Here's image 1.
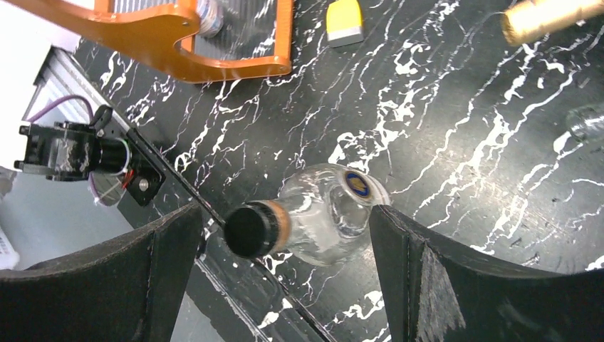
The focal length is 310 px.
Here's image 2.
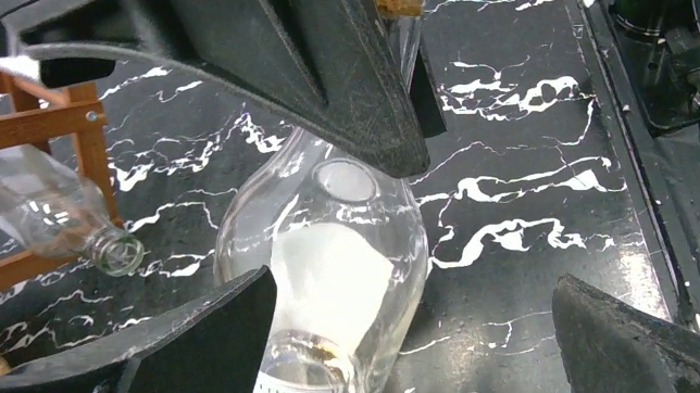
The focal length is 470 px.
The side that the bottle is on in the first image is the right.
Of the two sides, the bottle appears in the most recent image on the left.
